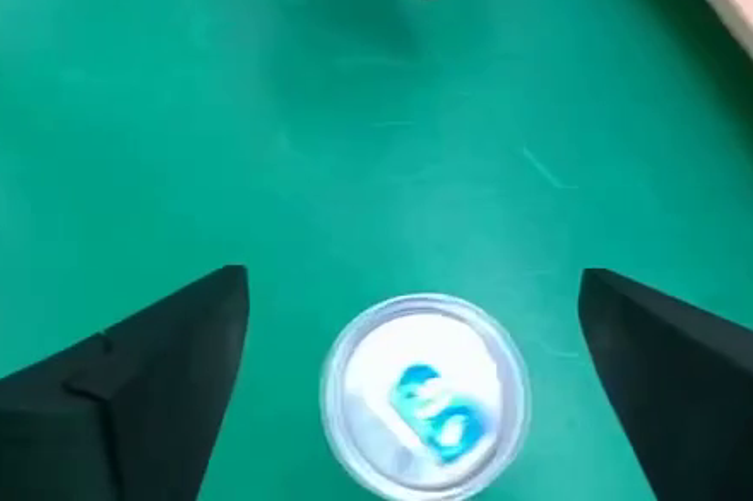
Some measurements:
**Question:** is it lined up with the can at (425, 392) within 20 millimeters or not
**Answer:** nope

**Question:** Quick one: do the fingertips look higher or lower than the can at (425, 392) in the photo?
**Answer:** higher

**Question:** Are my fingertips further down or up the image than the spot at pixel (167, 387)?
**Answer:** up

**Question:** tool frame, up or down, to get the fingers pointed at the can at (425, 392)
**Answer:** down

